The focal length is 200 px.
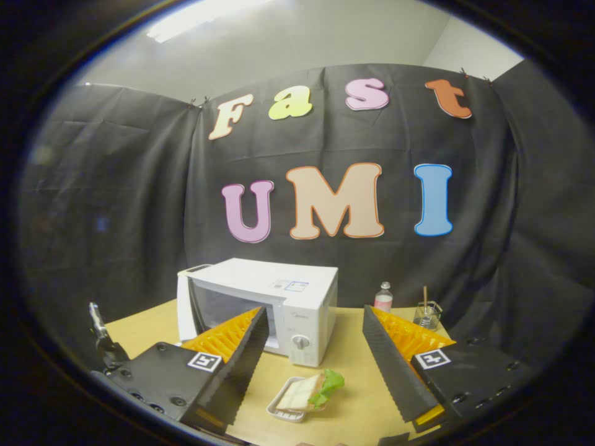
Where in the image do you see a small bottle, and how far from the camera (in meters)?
(382,297), 0.561 meters

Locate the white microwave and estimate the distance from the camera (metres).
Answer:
[296,303], 0.370 metres

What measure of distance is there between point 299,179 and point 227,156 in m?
0.436

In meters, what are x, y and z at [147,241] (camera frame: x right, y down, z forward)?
(-0.767, 0.097, 0.796)

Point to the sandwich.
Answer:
(309, 391)

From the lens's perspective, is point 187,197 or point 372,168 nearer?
point 372,168

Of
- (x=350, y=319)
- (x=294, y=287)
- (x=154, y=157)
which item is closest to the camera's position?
(x=294, y=287)

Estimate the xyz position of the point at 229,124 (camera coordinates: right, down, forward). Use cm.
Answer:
(-38.5, -60.4, 91.8)

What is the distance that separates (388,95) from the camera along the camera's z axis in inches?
24.47

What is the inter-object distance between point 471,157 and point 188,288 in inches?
44.65

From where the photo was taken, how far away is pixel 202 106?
1.010m

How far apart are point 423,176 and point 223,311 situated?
921 millimetres

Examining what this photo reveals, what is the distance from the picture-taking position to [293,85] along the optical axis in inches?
30.74

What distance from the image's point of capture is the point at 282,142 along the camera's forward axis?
0.798 meters

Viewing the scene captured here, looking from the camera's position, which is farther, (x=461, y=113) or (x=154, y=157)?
(x=154, y=157)

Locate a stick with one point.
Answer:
(425, 296)

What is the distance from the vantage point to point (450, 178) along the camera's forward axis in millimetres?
568

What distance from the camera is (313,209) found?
75.1 centimetres

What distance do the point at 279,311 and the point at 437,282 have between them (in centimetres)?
63.3

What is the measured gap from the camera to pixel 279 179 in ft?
2.633

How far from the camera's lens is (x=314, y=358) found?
1.194 ft
